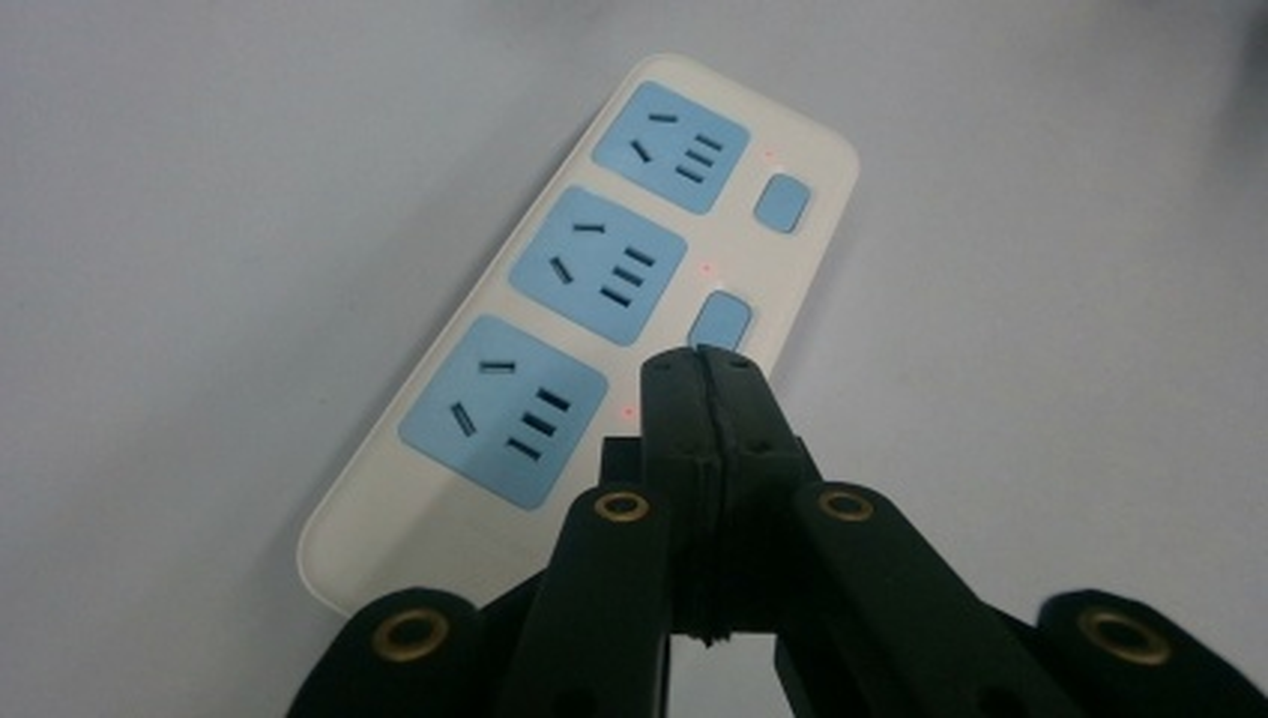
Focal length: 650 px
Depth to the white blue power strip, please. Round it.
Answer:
Roughly 17 centimetres from the viewpoint.
